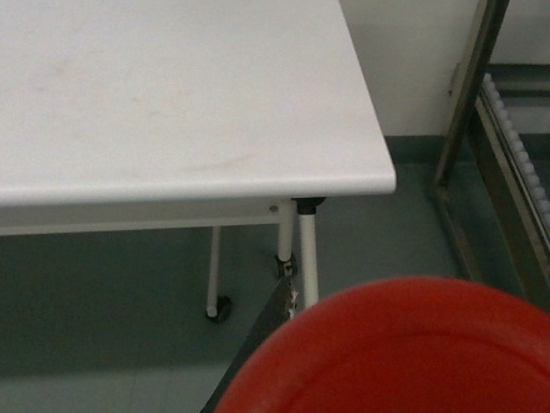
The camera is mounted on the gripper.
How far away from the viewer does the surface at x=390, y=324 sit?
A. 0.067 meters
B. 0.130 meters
A. 0.067 meters
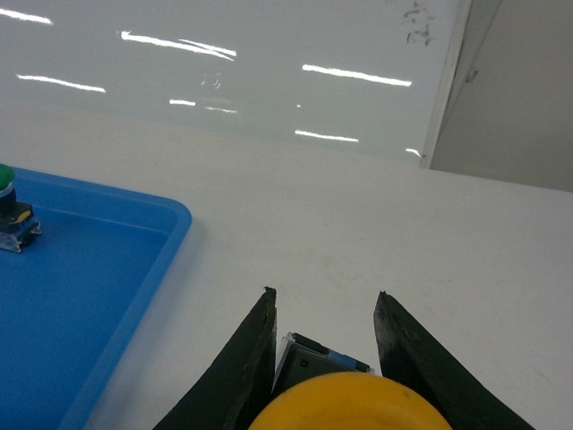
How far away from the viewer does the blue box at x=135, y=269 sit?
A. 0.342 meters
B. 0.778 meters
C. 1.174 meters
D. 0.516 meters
A. 0.342 meters
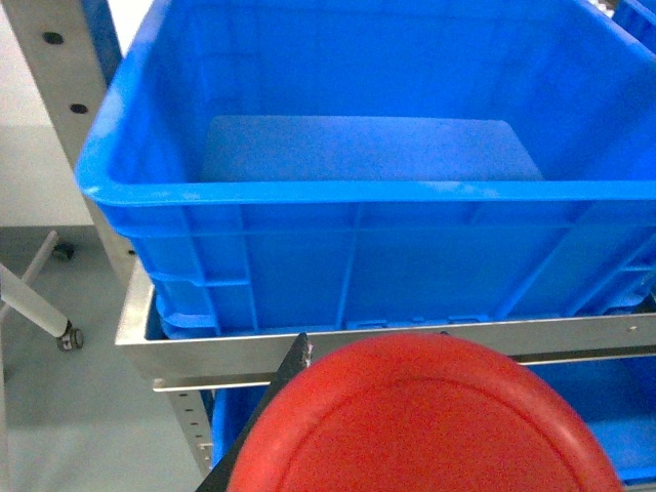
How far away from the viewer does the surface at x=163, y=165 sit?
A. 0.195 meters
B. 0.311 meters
B. 0.311 meters
